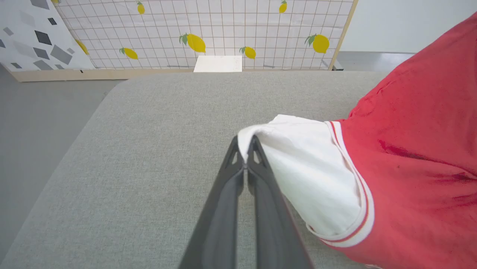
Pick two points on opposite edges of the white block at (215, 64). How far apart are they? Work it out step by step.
True span ~ 22.5 cm
Edge pixels: (195, 64), (242, 64)
Span in the image = 242 - 195 = 47 px
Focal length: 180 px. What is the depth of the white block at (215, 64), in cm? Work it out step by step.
Distance from the camera = focal length * true span / span in the image = 180 * 22.5 / 47 = 86.2 cm
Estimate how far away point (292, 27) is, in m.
0.817
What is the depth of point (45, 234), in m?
0.224
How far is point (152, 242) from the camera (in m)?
0.211
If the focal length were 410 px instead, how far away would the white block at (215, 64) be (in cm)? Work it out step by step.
Distance from the camera = focal length * true span / span in the image = 410 * 22.5 / 47 = 196.3 cm
